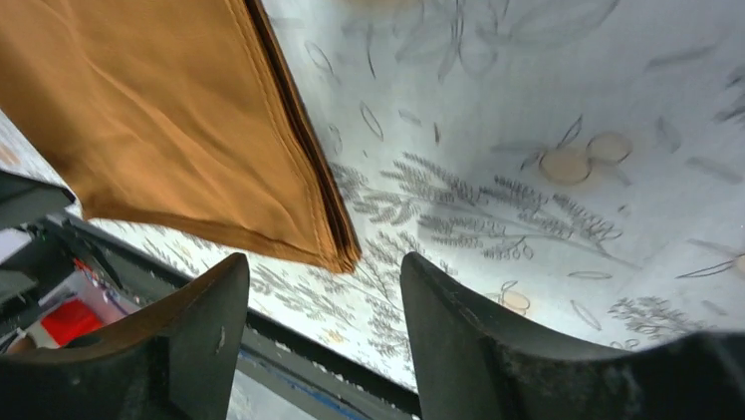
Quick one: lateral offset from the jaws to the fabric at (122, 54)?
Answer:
Left: 0.09 meters.
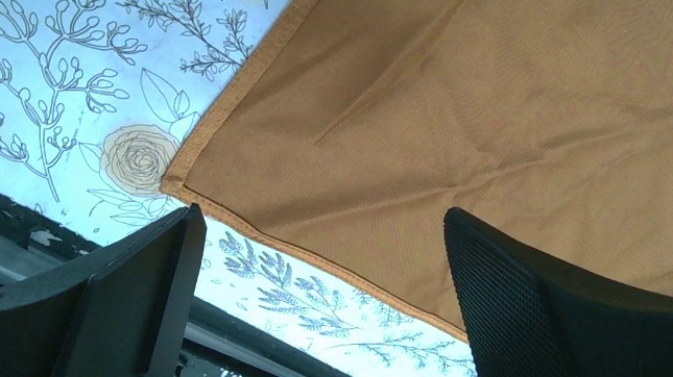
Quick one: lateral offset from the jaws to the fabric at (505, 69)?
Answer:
Right: 0.08 meters.
